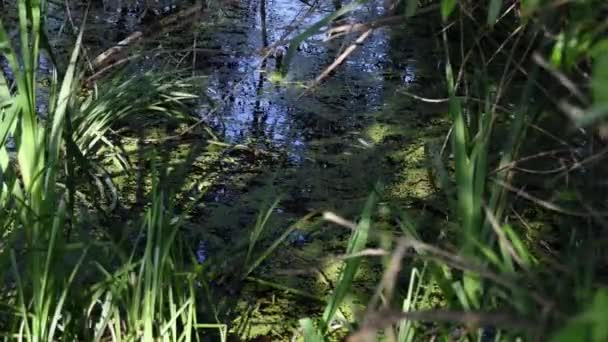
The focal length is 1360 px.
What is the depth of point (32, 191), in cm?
514.3
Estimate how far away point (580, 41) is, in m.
3.46
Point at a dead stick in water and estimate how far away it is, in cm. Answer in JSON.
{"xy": [376, 23], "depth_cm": 417.9}
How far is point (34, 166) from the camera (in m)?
5.18
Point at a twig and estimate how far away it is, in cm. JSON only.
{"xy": [339, 60], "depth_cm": 425.5}
